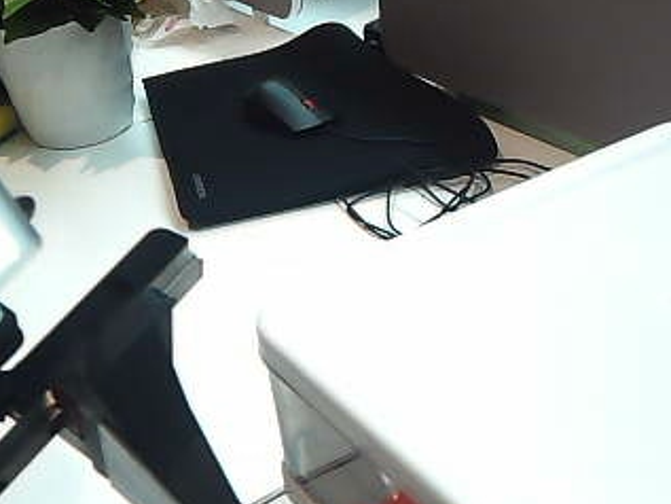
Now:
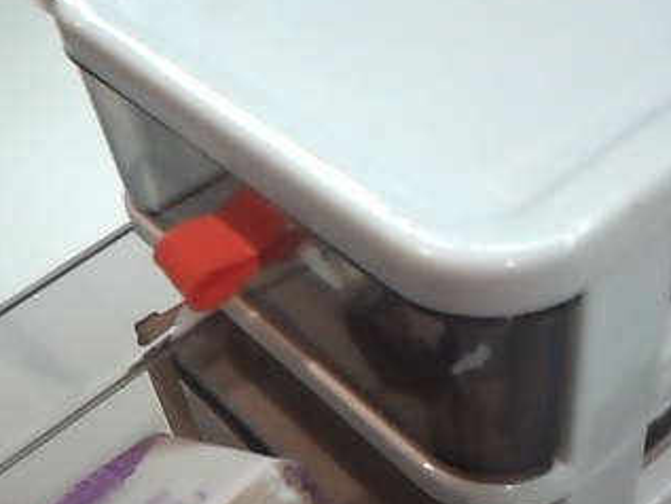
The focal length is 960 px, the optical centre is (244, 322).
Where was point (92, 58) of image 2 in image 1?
[280, 365]
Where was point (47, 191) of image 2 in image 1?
hidden
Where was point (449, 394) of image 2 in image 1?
out of view
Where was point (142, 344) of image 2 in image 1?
out of view
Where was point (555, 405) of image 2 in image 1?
out of view
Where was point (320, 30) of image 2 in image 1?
[478, 378]
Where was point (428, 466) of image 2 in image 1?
out of view
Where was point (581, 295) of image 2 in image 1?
out of view
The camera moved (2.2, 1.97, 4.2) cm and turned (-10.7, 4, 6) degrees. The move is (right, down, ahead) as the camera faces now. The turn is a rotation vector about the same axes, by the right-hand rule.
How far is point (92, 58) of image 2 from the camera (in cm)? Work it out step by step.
Match in image 1: (280, 365)
Lens distortion: small
Corrected for the turn = (280, 365) rotated by (10.7, -4, -6) degrees = (208, 185)
Disparity in y = 185 - 58 = 127 px
Pixels from centre = 185 - 322 = -137 px
Depth = (focal length * move down - pixels from centre * move ahead) / disparity = (960 * 1.97 - (-137) * 4.2) / 127 = (1891.2 - (-575.4)) / 127 = 2466.6 / 127 = 19.4 cm
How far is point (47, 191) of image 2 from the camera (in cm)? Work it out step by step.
Match in image 1: hidden, so can't triangulate
Depth by eye: about 57.9 cm
